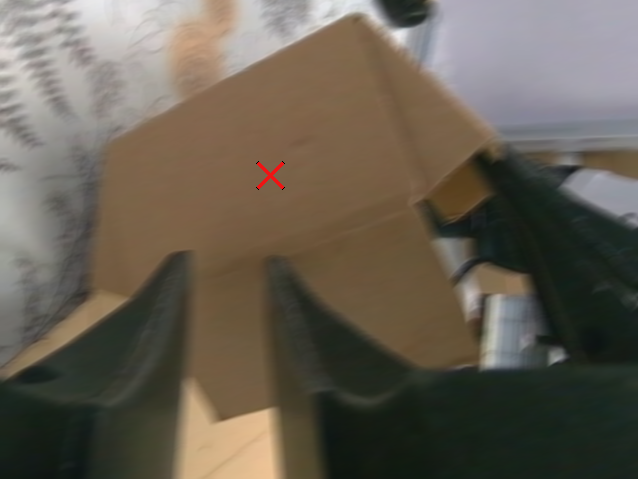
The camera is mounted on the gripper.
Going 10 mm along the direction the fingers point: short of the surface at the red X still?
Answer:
yes
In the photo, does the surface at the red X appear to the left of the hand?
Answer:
no
